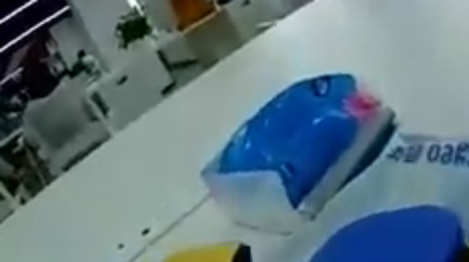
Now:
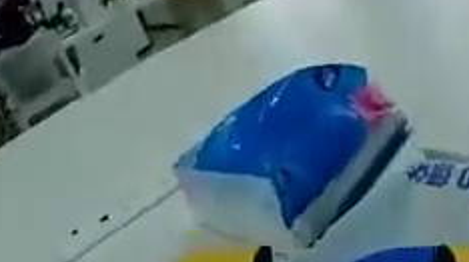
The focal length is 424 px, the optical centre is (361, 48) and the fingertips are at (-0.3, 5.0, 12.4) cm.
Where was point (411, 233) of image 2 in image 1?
[389, 200]
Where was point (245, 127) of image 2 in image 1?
[255, 133]
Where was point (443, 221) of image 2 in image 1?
[414, 188]
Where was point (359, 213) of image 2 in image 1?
[350, 189]
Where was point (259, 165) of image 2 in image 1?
[266, 160]
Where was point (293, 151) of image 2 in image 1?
[295, 148]
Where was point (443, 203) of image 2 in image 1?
[415, 174]
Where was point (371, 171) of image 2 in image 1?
[365, 156]
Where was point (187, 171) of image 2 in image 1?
[212, 175]
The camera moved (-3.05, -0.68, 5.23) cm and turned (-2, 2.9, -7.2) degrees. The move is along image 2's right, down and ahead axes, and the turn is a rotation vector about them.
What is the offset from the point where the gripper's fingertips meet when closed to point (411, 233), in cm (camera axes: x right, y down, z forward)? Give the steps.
Match in image 1: (389, 200)
Lens distortion: large, but it has little effect on this depth
With the camera's turn undone = (389, 200) rotated by (2, -2.9, 7.2) degrees = (349, 184)
Disparity in x = 349 - 411 = -62 px
Pixels from centre = 349 - 361 = -12 px
Depth = (focal length * move right - pixels from centre * move ahead) / disparity = (424 * (-3.05) - (-12) * 5.23) / (-62) = (-1293.2 - (-62.76)) / (-62) = -1230.44 / (-62) = 19.8 cm
Right of the camera ~ 2.5 cm
Down from the camera ~ 9.3 cm
Offset = (right, down, depth) - fingertips = (2.5, 9.3, 19.8) - (-0.3, 5.0, 12.4) = (2.8, 4.3, 7.4) cm
Between the fingers? no
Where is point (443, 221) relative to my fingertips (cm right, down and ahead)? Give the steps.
Match in image 1: (414, 188)
Lens distortion: large, but it has little effect on this depth
With the camera's turn undone = (414, 188) rotated by (2, -2.9, 7.2) degrees = (375, 175)
Disparity in x = 375 - 443 = -68 px
Pixels from centre = 375 - 361 = 14 px
Depth = (focal length * move right - pixels from centre * move ahead) / disparity = (424 * (-3.05) - 14 * 5.23) / (-68) = (-1293.2 - 73.22) / (-68) = -1366.42 / (-68) = 20.1 cm
Right of the camera ~ 4.2 cm
Down from the camera ~ 8.8 cm
Offset = (right, down, depth) - fingertips = (4.2, 8.8, 20.1) - (-0.3, 5.0, 12.4) = (4.5, 3.8, 7.7) cm
Between the fingers? no
